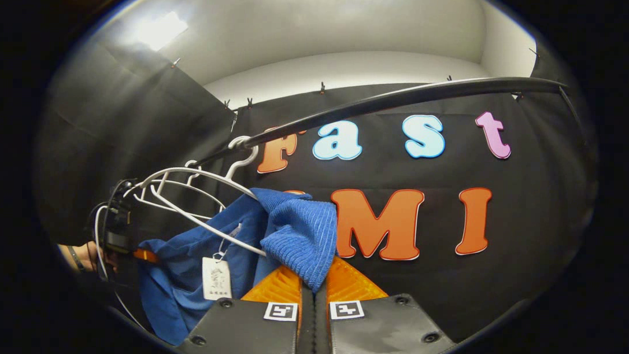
**what is distance of the rail at 401,97 to the camera
[cm] Number only.**
15.9

**what is distance of the spot at pixel 392,116 to the camera
[cm] Number only.**
84.7

**what is distance of the spot at pixel 459,216 to the camera
[cm] Number only.**
55.1

**what is distance of the spot at pixel 232,148 to the camera
[cm] Number only.**
31.8

**what is distance of the spot at pixel 278,135 to the camera
[cm] Number only.**
25.8

**what is distance of the spot at pixel 393,261 to the camera
[cm] Number only.**
59.3

**depth of the spot at pixel 456,172
[cm] Number only.**
62.0

**Using depth, how far is the spot at pixel 392,116 from the rail at 401,97 in cm? Number only.**
80.1

